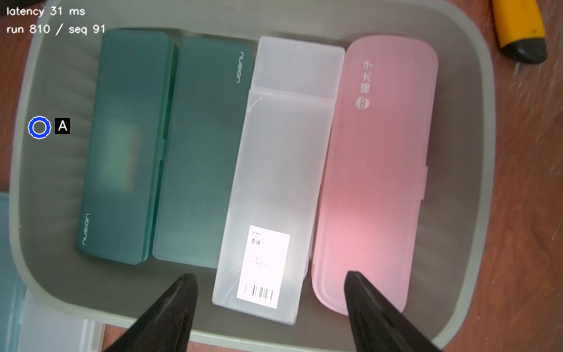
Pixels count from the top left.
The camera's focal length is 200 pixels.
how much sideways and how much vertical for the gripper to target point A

left 0.201 metres / up 0.046 metres

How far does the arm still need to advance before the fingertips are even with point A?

roughly 0.102 metres

